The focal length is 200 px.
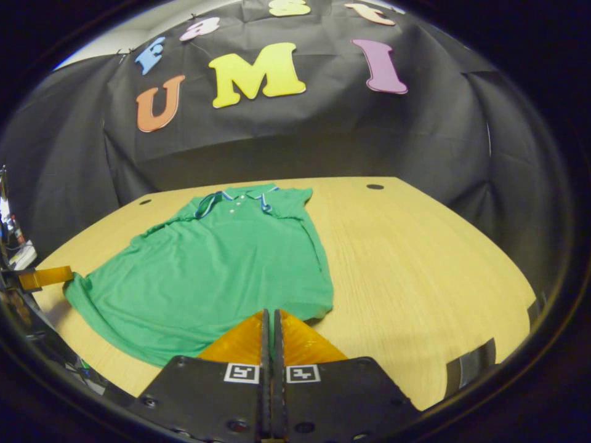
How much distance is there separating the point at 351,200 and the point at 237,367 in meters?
0.475

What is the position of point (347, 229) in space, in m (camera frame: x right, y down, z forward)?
(0.095, 0.015, 0.352)

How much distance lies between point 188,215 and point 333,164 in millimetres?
511

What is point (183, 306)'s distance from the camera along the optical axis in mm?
193

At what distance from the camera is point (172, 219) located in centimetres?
41.5

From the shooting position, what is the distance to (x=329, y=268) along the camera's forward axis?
10.16 inches

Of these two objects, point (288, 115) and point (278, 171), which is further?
point (278, 171)

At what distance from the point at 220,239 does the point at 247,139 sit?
47.1 cm

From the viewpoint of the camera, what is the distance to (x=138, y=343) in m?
0.122

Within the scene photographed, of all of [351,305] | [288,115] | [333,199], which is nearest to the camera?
[351,305]

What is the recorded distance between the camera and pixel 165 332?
148mm

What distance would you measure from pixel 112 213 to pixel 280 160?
0.774 m

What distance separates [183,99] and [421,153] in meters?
0.953

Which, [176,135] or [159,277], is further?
[176,135]

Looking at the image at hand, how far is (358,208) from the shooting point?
0.435 meters

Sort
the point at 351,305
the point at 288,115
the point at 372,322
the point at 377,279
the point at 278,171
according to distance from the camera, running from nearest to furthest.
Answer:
the point at 372,322 < the point at 351,305 < the point at 377,279 < the point at 288,115 < the point at 278,171

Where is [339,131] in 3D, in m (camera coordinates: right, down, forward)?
(0.157, -0.343, 0.597)

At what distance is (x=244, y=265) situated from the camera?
10.61 inches

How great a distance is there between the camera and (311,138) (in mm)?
620

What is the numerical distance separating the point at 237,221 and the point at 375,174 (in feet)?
1.770

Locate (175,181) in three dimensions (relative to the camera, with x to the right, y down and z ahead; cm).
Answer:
(-51.2, -20.4, 72.5)

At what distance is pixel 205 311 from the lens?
0.190m

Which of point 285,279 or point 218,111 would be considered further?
point 218,111
